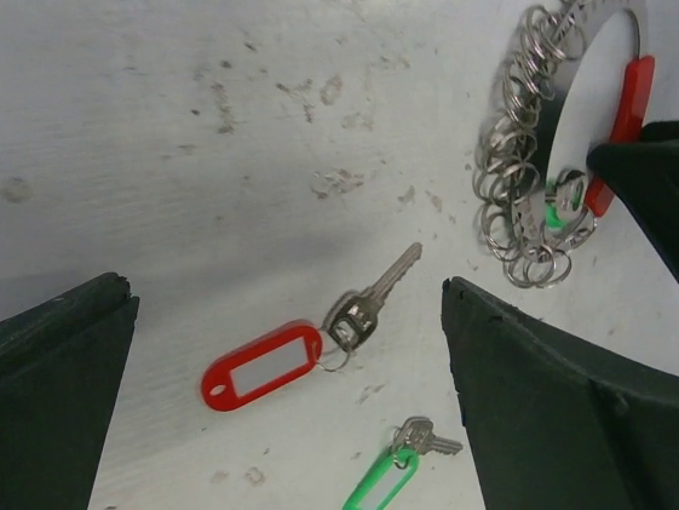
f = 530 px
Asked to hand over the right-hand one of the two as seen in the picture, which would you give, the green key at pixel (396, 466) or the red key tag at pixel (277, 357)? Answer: The green key
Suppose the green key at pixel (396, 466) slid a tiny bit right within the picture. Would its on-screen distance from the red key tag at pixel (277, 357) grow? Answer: Yes
